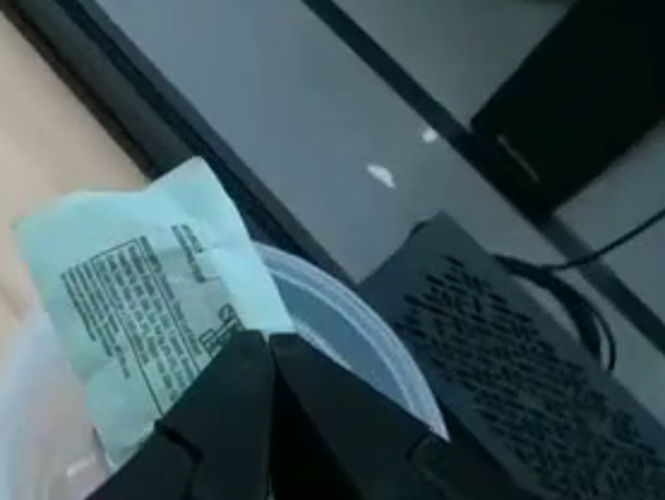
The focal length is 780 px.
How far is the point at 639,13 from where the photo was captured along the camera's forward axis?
1.33 meters

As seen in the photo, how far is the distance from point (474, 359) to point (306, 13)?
1.18 metres

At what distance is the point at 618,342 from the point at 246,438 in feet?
5.13

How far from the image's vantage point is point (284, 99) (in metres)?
1.50

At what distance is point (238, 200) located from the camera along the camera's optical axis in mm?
243

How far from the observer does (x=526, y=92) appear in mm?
1525

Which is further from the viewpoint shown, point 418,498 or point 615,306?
point 615,306

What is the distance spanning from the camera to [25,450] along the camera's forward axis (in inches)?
5.90

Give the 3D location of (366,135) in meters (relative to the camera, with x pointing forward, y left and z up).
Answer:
(1.535, -0.057, 0.221)

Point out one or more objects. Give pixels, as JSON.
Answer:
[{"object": "small clear bin", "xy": [361, 328]}, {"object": "pale mint-green packet", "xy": [142, 304]}]

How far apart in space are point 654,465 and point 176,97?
0.55m

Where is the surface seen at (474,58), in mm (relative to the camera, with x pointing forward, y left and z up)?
(1791, -301, 423)

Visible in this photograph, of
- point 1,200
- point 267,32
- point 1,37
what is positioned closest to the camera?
point 1,200

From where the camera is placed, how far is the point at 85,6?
25.1 cm

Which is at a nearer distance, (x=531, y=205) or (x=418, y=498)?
(x=418, y=498)

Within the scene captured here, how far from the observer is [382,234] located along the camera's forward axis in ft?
4.69

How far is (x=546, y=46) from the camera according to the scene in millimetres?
1458
